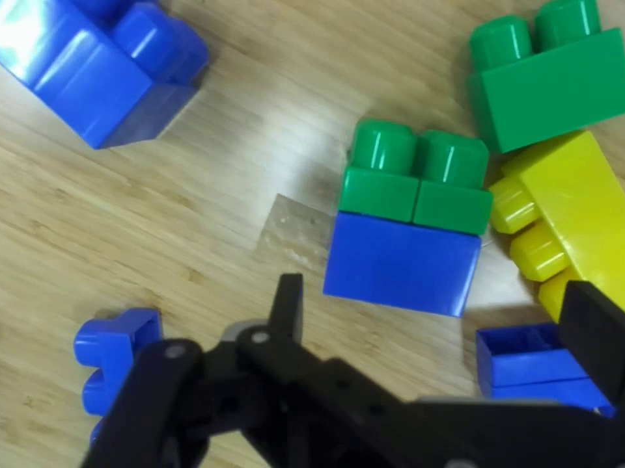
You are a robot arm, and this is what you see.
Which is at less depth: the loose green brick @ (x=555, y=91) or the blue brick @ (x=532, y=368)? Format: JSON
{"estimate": "loose green brick"}

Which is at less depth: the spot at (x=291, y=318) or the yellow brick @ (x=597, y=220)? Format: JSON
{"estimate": "spot at (x=291, y=318)"}

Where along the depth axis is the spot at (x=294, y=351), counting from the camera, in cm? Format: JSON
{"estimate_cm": 10.9}

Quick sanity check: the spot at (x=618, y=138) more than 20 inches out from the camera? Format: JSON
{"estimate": false}

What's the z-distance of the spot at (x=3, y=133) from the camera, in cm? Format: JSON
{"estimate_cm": 26.7}

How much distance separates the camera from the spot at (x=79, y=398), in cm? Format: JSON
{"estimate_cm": 31.0}

